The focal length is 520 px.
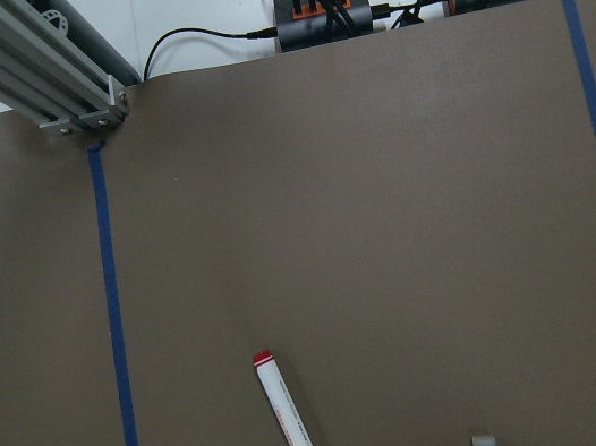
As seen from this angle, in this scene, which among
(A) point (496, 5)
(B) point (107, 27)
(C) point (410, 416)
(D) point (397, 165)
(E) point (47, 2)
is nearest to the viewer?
(E) point (47, 2)

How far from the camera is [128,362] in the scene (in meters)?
0.415

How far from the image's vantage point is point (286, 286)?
40.9 cm

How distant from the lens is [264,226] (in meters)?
0.419

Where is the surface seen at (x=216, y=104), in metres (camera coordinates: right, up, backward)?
(-0.067, 0.099, -0.439)

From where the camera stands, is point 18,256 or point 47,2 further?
point 18,256

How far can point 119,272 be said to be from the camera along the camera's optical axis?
42.7 centimetres

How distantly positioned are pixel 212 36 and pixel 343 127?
22.1 cm

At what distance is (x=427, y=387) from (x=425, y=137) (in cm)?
19.3

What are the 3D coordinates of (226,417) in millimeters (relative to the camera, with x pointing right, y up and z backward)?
(-55, -149, -399)

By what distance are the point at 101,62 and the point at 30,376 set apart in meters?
0.260

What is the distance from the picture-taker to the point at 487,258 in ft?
1.295

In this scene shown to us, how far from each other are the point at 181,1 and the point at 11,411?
430 mm

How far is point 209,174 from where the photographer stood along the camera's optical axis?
0.431 metres

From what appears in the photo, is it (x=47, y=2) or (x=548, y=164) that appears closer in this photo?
(x=47, y=2)

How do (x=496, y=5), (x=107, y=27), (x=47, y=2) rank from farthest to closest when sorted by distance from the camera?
(x=107, y=27) → (x=496, y=5) → (x=47, y=2)

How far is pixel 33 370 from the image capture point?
42.3 centimetres

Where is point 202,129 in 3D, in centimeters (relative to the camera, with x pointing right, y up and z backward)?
(-7.9, 7.8, -43.7)

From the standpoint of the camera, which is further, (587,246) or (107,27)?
(107,27)

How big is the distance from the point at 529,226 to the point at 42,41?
1.186 feet

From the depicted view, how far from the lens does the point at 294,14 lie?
1.700ft

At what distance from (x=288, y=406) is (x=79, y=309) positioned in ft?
0.613

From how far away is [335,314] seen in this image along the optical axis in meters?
0.402
